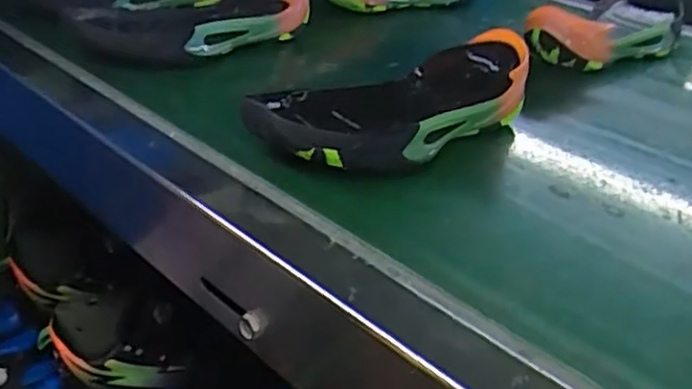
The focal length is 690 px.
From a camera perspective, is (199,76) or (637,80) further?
(637,80)

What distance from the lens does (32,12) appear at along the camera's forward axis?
0.658m

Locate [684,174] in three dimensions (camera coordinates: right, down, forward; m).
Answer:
(0.244, -0.014, 0.497)

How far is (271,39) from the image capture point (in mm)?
681

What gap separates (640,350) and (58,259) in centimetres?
73.0

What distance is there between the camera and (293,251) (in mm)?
374

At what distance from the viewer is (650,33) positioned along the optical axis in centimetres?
69.6

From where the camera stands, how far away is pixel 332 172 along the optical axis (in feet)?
1.463

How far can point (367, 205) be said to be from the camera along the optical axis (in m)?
0.422

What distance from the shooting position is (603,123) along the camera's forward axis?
0.569m

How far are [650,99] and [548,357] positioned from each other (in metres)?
0.387

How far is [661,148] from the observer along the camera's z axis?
1.739 feet

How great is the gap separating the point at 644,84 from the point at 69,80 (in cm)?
52.2

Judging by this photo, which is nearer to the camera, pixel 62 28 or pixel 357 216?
pixel 357 216

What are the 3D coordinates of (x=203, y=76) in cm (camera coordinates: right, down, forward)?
(-12.5, -10.4, 60.5)

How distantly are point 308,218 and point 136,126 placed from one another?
0.562 ft

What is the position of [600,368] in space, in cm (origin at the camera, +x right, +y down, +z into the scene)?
(11.8, 8.1, 32.0)

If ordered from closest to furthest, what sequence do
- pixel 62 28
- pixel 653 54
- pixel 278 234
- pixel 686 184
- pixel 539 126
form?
pixel 278 234
pixel 686 184
pixel 539 126
pixel 62 28
pixel 653 54

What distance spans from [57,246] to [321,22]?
0.424 m

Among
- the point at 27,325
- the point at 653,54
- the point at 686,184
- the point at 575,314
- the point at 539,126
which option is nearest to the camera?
the point at 575,314

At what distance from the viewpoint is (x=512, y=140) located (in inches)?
21.09

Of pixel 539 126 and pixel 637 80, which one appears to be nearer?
pixel 539 126

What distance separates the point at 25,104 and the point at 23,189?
0.258 meters
